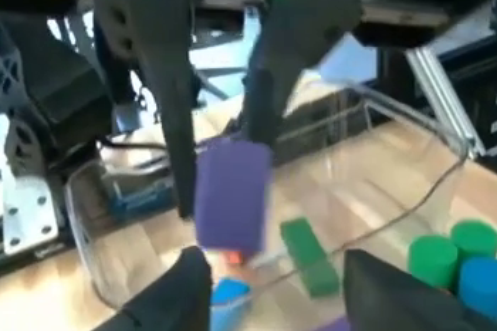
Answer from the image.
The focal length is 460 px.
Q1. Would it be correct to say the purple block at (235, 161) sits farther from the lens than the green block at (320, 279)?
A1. no

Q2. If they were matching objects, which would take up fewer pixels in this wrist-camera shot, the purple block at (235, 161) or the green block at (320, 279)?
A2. the green block

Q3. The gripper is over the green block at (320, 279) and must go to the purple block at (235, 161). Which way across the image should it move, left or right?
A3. left

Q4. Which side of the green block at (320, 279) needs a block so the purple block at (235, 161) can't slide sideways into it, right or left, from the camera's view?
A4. left

